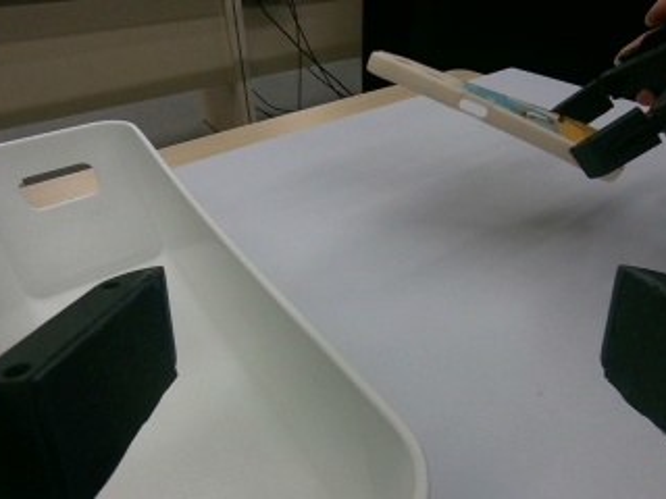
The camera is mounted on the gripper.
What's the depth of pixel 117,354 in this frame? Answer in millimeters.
75 mm
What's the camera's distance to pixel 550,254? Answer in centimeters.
31.7 cm
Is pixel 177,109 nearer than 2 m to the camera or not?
No
